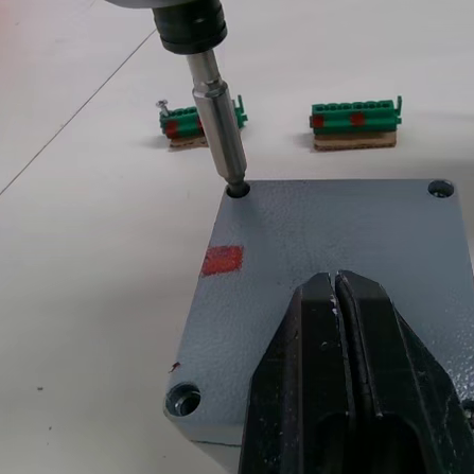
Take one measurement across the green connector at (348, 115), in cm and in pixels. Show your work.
Real size ≈ 4.9 cm
Edges: (309, 117), (400, 113)
Size in pixels = sqrt((400 - 309)^2 + (117 - 113)^2) = 91 px
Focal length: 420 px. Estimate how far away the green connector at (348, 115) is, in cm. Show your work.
Distance = focal length * real size / size in pixels = 420 * 4.9 / 91 = 22.6 cm
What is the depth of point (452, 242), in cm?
10.9
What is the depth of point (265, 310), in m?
0.101
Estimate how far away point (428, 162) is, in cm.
21.5
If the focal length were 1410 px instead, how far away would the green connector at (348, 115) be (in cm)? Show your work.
Distance = focal length * real size / size in pixels = 1410 * 4.9 / 91 = 75.9 cm
